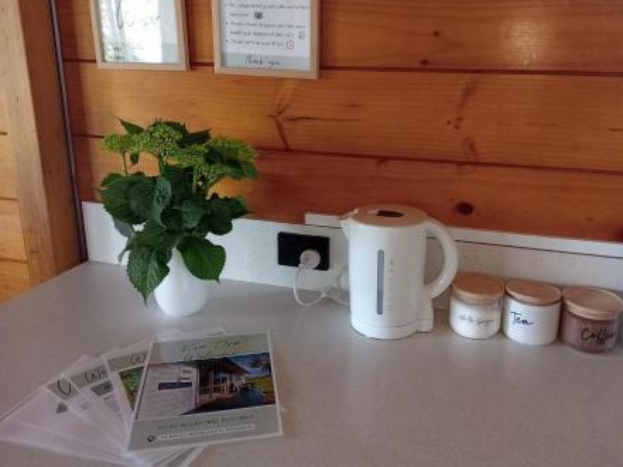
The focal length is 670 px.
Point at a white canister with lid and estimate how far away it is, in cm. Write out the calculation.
Position in the image: (531, 312)
Endpoints: (530, 281), (534, 344)
Size in pixels = √((534 - 530)² + (344 - 281)²) = 63 px
True size ≈ 10.5 cm
Distance from the camera = focal length × true size / size in pixels = 670 × 10.5 / 63 = 111.7 cm
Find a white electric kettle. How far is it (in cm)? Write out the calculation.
Position in the image: (394, 270)
Endpoints: (393, 205), (394, 337)
Size in pixels = √((394 - 393)² + (337 - 205)²) = 132 px
True size ≈ 21.8 cm
Distance from the camera = focal length × true size / size in pixels = 670 × 21.8 / 132 = 110.7 cm
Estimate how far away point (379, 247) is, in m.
1.084
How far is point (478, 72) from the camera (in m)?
1.129
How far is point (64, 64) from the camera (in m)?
1.330
